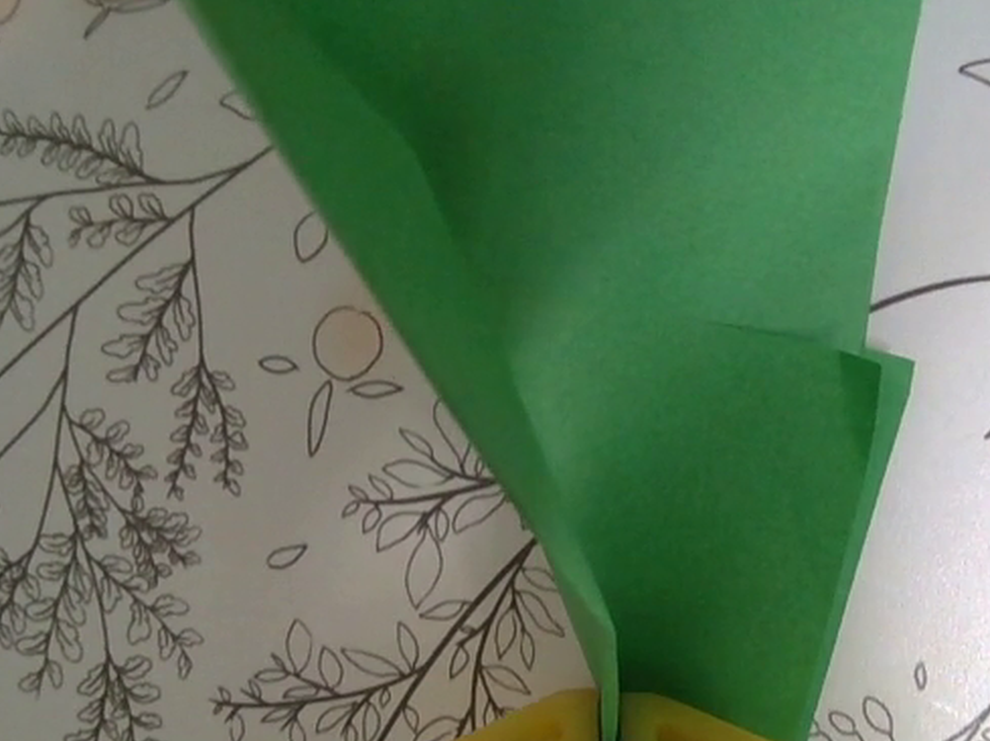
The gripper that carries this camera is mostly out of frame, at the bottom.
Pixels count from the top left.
What's the depth to the green sheet seen at (x=598, y=175)? Tell me briefly.
Answer:
Approximately 3 inches.
